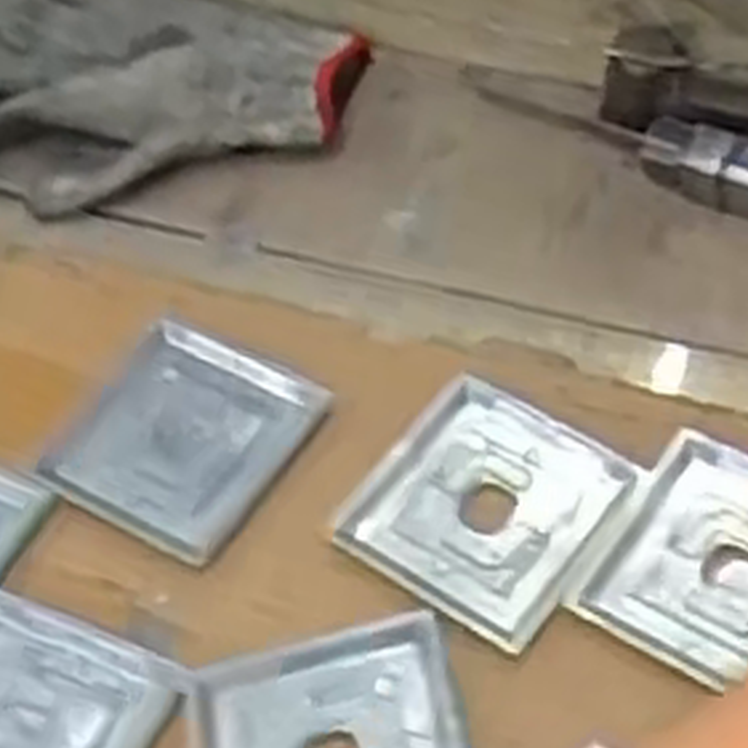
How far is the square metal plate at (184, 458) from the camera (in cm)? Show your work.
Edges: (248, 351), (112, 524)
True span ≈ 8.8 cm
Span in the image = √((248 - 112)² + (524 - 351)²) = 220 px
Focal length ≈ 1580 px
Depth = focal length × true span / span in the image = 1580 × 8.8 / 220 = 63.2 cm
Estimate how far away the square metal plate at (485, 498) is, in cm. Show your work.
Edges: (377, 463), (567, 589)
True span ≈ 8.7 cm
Span in the image = √((567 - 377)² + (589 - 463)²) = 228 px
Depth = focal length × true span / span in the image = 1580 × 8.7 / 228 = 60.3 cm
